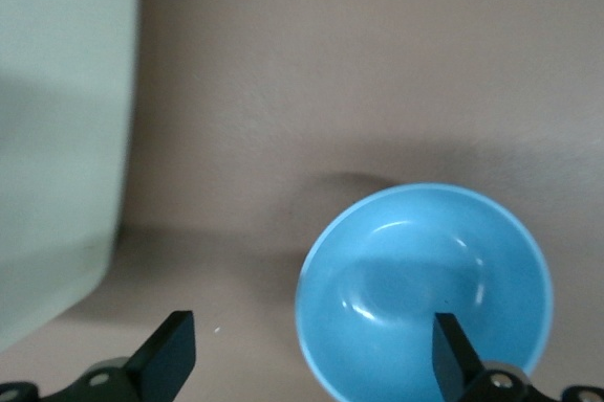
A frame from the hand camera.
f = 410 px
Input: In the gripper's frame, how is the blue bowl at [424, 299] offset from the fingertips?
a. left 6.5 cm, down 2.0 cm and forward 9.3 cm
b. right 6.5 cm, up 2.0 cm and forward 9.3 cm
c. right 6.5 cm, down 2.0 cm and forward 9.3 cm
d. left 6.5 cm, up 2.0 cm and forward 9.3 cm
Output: c
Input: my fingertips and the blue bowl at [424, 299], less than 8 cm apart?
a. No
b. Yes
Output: a
